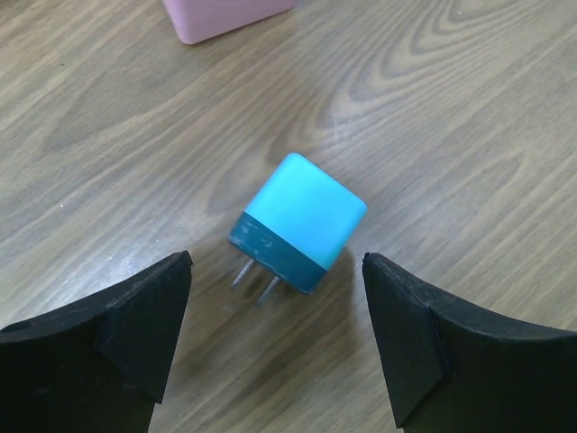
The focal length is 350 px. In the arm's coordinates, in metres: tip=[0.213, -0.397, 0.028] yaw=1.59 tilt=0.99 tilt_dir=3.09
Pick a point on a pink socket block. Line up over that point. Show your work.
Pink socket block: pixel (199, 20)
Where the gripper would land: (277, 260)
Offset right in the picture ≈ -0.033 m
Offset up in the picture ≈ 0.099 m
Picture right, in the arm's axes = (cos(yaw), sin(yaw)) = (cos(1.59), sin(1.59)) = (-0.019, 1.000)
Picture up, in the arm's axes = (-sin(yaw), cos(yaw)) = (-1.000, -0.019)
Move = offset right × picture right + offset up × picture up = -0.033 × (-0.019, 1.000) + 0.099 × (-1.000, -0.019) = (-0.098, -0.035) m
Goal = tip + move = (0.213, -0.397) + (-0.098, -0.035) = (0.115, -0.432) m
Length of the move = √((-0.098)² + (-0.035)²) = 0.104 m
Already lined up (within 0.02 m)? 0.104 ≥ 0.02, so no
